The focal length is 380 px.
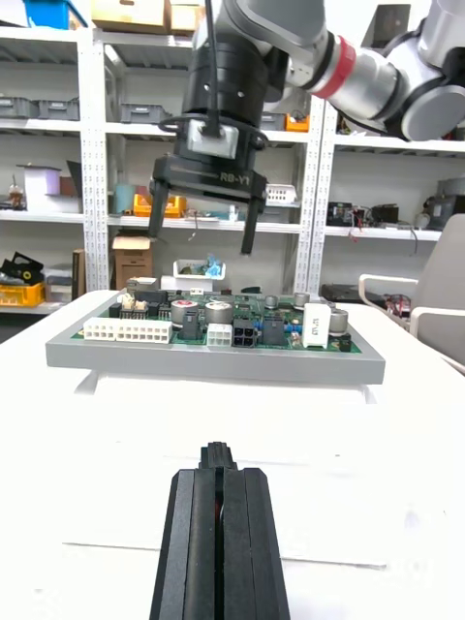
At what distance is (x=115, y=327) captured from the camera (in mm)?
233

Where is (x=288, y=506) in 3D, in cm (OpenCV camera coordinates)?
(4.3, 14.3, 27.3)

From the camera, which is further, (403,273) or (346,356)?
(403,273)

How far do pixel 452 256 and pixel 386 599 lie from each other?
1.487 m

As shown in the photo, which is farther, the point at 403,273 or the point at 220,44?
the point at 403,273

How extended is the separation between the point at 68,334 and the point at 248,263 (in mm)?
2731

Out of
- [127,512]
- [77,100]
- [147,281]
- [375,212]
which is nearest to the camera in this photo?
[127,512]

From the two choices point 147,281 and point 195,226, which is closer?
point 147,281

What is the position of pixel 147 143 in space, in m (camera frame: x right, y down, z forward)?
(-0.597, -1.209, 2.773)

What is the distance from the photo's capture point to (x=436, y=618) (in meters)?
0.221

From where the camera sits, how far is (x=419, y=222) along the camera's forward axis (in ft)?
9.285

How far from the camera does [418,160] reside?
2842 mm

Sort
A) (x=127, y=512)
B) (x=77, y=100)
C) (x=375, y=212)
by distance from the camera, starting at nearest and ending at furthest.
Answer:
(x=127, y=512) < (x=77, y=100) < (x=375, y=212)

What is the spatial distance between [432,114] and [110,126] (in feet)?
7.433

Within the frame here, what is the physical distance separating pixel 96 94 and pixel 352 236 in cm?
185.1

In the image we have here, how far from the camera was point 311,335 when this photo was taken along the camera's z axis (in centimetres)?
23.8

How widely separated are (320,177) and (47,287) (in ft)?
6.561

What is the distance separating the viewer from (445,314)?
116.1cm

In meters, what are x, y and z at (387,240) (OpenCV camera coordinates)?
(1.239, -0.531, 2.958)

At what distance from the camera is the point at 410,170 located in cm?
286.3

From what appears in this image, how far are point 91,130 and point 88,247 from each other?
28.29 inches

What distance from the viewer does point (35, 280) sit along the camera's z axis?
262.6 cm

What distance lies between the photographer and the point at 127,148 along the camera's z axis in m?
2.781
